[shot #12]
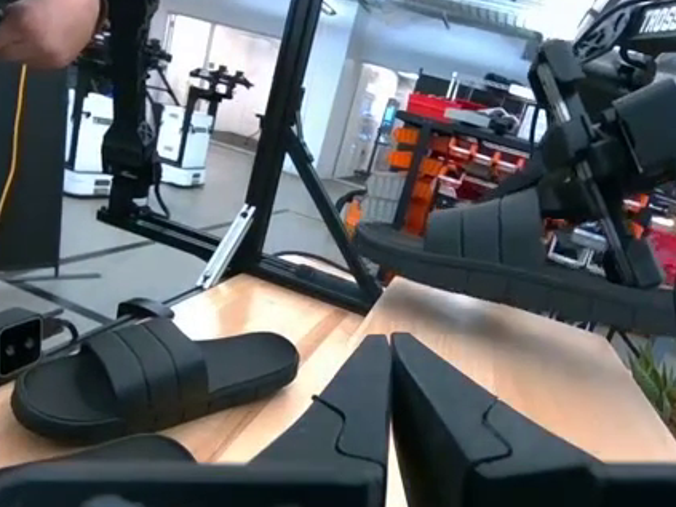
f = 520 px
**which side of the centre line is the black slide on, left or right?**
Left.

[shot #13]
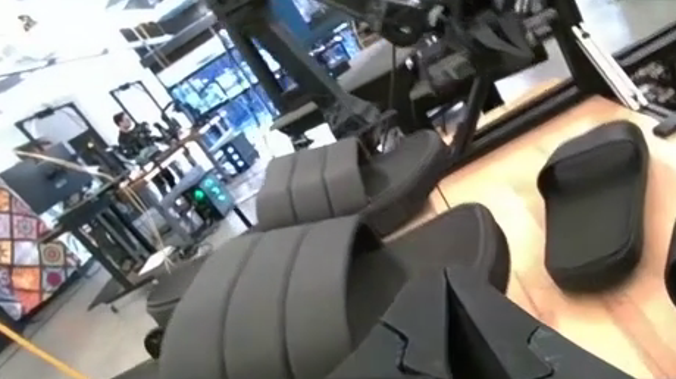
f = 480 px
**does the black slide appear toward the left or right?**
Right.

